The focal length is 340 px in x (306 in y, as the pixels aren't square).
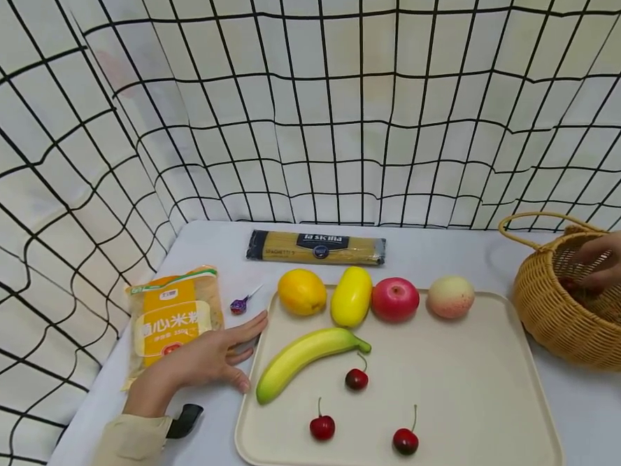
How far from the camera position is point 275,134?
0.620 metres

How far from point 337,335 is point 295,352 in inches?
2.65

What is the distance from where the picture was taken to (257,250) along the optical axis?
67.5 centimetres

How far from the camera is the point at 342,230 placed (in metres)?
0.715

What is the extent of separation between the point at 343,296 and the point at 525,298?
0.286 m

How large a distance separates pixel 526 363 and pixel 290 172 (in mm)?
545

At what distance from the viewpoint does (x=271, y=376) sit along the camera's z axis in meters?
0.490

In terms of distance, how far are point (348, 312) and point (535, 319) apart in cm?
28.4

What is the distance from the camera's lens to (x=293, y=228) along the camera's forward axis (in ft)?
2.346

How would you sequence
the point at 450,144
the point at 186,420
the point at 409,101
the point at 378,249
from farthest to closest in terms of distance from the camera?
the point at 378,249 → the point at 450,144 → the point at 409,101 → the point at 186,420

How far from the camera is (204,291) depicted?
646 mm

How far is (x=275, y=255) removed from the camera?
674 millimetres

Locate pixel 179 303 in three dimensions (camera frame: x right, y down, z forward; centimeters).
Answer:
(-21.1, 12.7, 57.8)

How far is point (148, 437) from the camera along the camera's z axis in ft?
1.292

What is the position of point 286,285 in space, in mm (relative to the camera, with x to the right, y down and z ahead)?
(-38, 94, 556)

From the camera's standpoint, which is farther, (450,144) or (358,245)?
(358,245)

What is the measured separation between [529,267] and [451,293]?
0.129m

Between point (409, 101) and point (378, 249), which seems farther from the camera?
point (378, 249)

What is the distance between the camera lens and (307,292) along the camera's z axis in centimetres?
54.5

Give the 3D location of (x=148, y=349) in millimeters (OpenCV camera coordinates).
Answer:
(-237, 190, 527)

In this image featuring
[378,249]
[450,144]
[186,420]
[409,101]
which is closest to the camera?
[186,420]

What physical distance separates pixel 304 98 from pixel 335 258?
31.6cm
